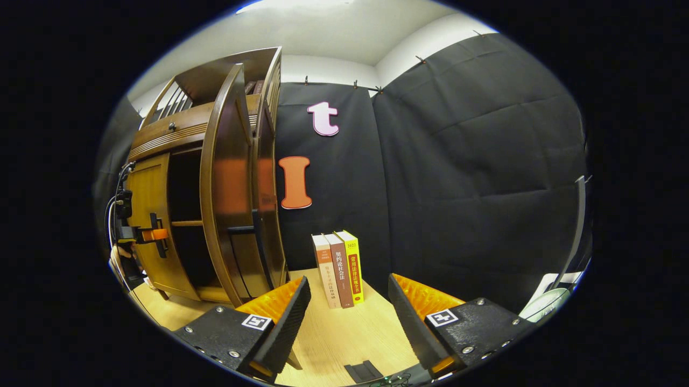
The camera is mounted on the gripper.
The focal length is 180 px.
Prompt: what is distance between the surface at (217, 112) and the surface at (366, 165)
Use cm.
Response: 100.5cm

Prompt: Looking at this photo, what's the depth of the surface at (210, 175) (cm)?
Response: 10.7cm

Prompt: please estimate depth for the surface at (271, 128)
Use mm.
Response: 575mm

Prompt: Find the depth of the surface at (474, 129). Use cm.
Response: 53.1cm

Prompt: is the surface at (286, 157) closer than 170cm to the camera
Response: yes

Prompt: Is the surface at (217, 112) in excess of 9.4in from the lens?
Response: no

